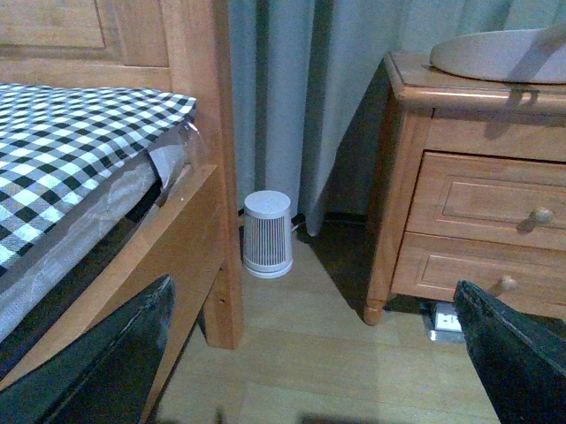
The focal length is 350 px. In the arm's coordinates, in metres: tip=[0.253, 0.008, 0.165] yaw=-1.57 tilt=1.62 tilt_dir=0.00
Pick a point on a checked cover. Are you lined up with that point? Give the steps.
Checked cover: at (72, 142)
Spot straight below the gripper: below the image
Error right in the image ≈ -0.172 m
Error up in the image ≈ 0.190 m
Image right, in the arm's axes = (cos(yaw), sin(yaw)) = (cos(-1.57), sin(-1.57)) = (0.001, -1.000)
Image up, in the arm's axes = (-sin(yaw), cos(yaw)) = (1.000, 0.001)
Move = error right · image right + error up · image up = -0.172 · (0.001, -1.000) + 0.190 · (1.000, 0.001) = (0.190, 0.172) m
Goal = tip + move = (0.253, 0.008) + (0.190, 0.172) = (0.443, 0.180) m
Length of the move = √(0.190² + 0.172²) = 0.256 m
Lined up (within 0.02 m)? 0.256 ≥ 0.02, so no
